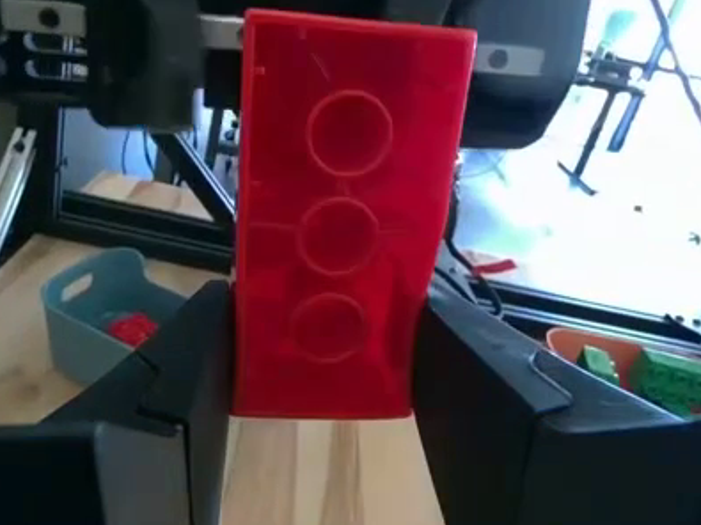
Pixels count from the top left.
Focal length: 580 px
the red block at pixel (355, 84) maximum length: 6.3 cm.
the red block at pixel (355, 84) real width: 3.1 cm.
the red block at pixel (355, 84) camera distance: 8.3 cm.
